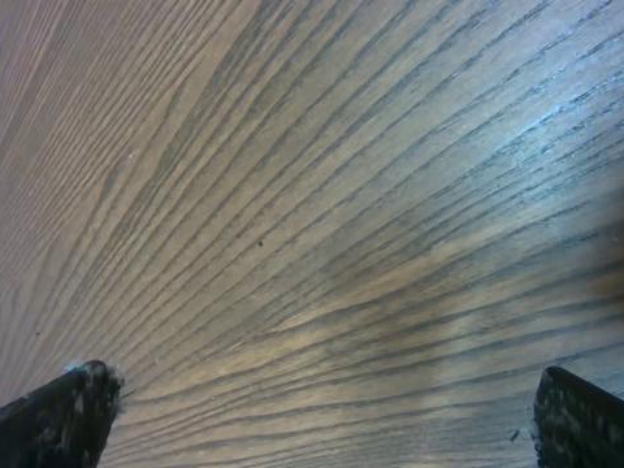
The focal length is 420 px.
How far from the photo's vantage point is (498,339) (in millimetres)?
129

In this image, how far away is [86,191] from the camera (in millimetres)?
263

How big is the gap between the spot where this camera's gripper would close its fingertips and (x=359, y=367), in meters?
0.071

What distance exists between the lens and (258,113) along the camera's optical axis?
0.569ft

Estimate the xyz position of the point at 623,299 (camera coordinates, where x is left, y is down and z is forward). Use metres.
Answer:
(-0.084, 0.018, 0.108)

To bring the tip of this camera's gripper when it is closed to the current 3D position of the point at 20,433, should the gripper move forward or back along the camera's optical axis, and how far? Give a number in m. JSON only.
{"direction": "back", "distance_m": 0.025}

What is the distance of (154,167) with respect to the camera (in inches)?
8.62

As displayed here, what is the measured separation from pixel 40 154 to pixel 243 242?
191 mm

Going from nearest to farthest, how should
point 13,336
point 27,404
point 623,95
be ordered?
1. point 27,404
2. point 623,95
3. point 13,336

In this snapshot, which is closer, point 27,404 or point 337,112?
point 27,404

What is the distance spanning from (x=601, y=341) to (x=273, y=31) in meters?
0.152

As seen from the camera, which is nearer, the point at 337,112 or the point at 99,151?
the point at 337,112

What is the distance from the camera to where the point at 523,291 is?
123mm

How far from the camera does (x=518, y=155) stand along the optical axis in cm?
11.8

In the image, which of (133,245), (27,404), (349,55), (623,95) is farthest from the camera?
(133,245)

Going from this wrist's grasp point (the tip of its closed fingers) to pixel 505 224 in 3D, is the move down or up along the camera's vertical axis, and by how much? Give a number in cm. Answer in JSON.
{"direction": "up", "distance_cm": 3.7}

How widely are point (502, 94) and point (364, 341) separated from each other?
9.7 cm

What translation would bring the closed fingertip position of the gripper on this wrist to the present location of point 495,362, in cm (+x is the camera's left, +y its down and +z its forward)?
(-5.4, 0.6, 3.6)

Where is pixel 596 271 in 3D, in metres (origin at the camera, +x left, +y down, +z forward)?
(-0.078, 0.010, 0.111)

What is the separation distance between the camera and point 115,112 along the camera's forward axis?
0.233 meters

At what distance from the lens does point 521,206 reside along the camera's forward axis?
0.120 m

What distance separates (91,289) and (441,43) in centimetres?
25.2

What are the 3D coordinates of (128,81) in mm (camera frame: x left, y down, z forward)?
(95, -79, 222)

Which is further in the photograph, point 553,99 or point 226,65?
point 226,65

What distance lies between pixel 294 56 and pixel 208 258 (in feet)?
0.329

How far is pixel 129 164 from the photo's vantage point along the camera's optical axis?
0.760 ft
